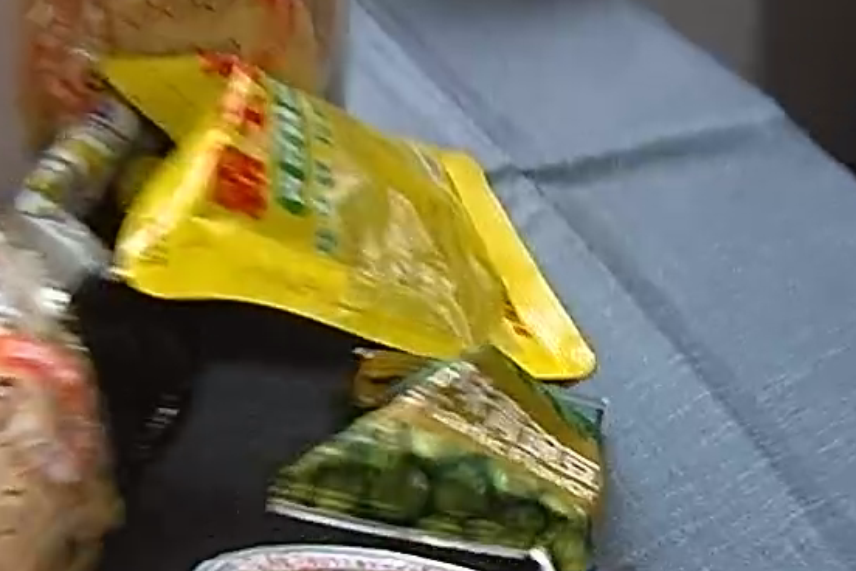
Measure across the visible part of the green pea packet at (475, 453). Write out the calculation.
True span ≈ 5.5 cm
Edge pixels: (350, 423), (606, 485)
Span in pixels = √((606 − 350)² + (485 − 423)²) = 263 px
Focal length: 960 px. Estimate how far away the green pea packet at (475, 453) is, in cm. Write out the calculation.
Depth = focal length × true span ÷ span in pixels = 960 × 5.5 ÷ 263 = 20.1 cm
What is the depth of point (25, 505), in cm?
15.1
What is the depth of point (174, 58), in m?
0.214
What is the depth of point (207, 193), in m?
0.186
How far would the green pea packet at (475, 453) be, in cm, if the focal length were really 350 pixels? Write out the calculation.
Depth = focal length × true span ÷ span in pixels = 350 × 5.5 ÷ 263 = 7.3 cm
